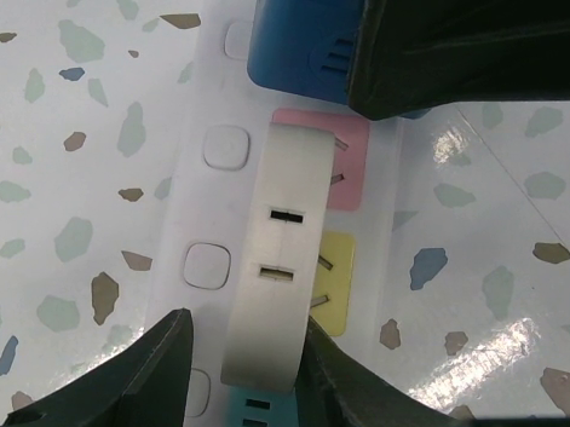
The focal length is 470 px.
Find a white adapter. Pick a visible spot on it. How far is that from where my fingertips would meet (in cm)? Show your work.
Where the fingertips would meet: pixel (240, 321), depth ≈ 14.8 cm
White adapter: pixel (277, 264), depth ≈ 10.5 cm
Ahead = object depth - fingertip depth = 10.5 - 14.8 = -4.3 cm
Right of the fingertips ≈ 1.1 cm
Down from the fingertips ≈ -2.0 cm
Straight-line distance = √(ahead² + right² + down²) = √((-4.3)² + 1.1² + (-2.0)²) = 4.9 cm
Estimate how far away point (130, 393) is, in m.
0.083
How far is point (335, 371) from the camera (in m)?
0.093
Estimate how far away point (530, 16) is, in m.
0.081
